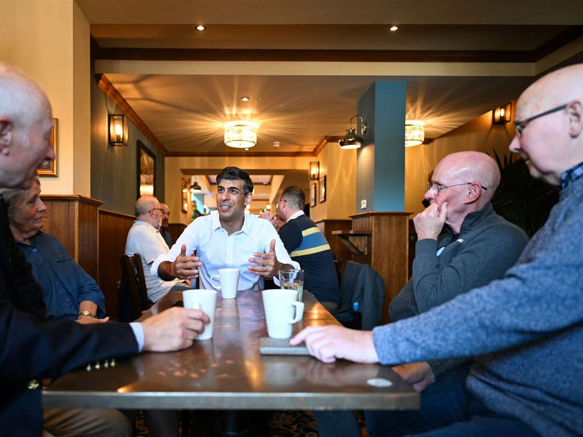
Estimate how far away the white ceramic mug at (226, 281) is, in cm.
180.3
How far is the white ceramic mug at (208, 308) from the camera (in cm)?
111.7
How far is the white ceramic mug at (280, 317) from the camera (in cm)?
106.5
